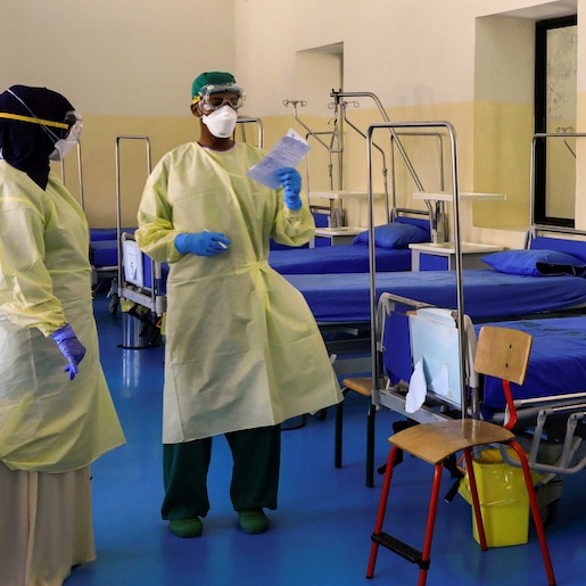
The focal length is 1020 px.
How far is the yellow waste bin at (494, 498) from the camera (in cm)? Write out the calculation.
Endpoints: (482, 449), (507, 547)
Physical size ≈ 32.2 cm
Size in pixels = √((507 - 482)² + (547 - 449)²) = 101 px
Distance = focal length × physical size / size in pixels = 1020 × 32.2 / 101 = 325.2 cm
